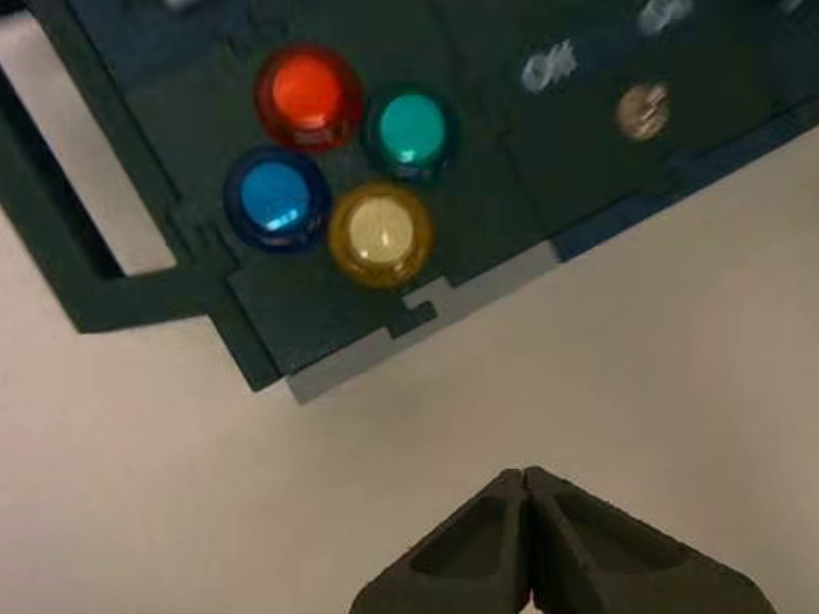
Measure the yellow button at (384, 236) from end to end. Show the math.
Real size ≈ 3.2 cm
Opposite edges: (332, 224), (431, 248)
Apparent size = √((431 - 332)² + (248 - 224)²) = 102 px
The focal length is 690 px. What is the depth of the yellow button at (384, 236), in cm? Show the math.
Depth = focal length · real size / apparent size = 690 · 3.2 / 102 = 21.6 cm
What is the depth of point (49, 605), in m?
0.296
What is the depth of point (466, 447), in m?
0.322
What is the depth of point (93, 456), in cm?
29.5
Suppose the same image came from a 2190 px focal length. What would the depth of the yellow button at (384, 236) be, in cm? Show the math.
Depth = focal length · real size / apparent size = 2190 · 3.2 / 102 = 68.7 cm
